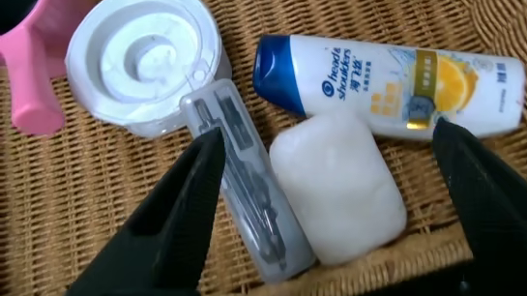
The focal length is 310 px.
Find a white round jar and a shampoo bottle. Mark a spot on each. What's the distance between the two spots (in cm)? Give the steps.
White round jar: pixel (144, 54), depth ≈ 21.7 cm
Shampoo bottle: pixel (387, 78), depth ≈ 18.8 cm
Gap in the image plane ≈ 16.3 cm
Depth gap = 21.7 − 18.8 = 2.9 cm
Distance = √(gap in the image plane² + depth gap²) = √(16.3² + 2.9²) = 16.6 cm
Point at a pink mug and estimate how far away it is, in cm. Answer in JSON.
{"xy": [28, 78], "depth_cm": 17.3}
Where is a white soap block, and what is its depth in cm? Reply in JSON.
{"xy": [338, 190], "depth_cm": 17.9}
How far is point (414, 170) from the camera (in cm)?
21.2
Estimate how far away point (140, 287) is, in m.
0.067
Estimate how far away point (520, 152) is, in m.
0.208
